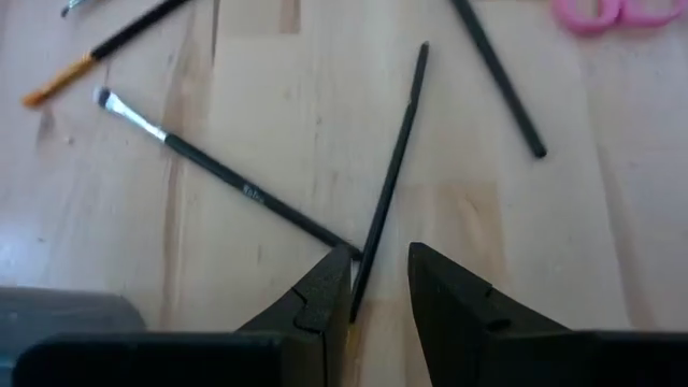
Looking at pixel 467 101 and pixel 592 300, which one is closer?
pixel 592 300

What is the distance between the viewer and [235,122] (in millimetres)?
158

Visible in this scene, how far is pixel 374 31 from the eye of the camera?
0.17 m

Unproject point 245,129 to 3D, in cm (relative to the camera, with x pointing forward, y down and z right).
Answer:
(15.7, -3.0, -4.6)

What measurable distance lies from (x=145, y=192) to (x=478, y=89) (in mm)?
154

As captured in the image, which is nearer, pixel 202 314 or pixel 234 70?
pixel 202 314

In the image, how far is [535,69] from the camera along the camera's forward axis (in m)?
0.15

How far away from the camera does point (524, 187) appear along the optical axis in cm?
14.3

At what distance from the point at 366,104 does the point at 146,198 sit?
0.10 m

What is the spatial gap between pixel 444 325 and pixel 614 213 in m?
0.11

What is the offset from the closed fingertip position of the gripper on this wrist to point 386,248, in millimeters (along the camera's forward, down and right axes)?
(31, 2, 6)

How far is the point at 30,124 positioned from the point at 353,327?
0.604 ft

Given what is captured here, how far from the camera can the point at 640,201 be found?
0.14 metres

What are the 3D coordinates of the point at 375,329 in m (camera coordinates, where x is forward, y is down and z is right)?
(0.134, 0.051, 0.011)

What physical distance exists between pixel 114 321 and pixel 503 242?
0.515 ft

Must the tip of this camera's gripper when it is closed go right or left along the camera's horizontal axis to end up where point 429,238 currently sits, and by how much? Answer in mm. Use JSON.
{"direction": "right", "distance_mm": 23}

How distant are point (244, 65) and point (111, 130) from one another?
0.228 ft

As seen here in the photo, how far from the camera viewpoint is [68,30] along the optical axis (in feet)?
0.59

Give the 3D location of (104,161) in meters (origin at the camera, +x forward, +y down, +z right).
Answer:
(0.158, -0.016, -0.111)

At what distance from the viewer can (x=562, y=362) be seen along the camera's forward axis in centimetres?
4.0

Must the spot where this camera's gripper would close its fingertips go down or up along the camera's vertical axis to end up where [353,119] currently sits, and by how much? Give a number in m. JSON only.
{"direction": "up", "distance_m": 0.053}

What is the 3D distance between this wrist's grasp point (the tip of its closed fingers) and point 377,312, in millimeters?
36

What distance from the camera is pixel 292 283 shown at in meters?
0.14

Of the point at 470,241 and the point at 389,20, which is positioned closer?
the point at 470,241

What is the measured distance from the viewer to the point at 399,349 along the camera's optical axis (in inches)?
5.17
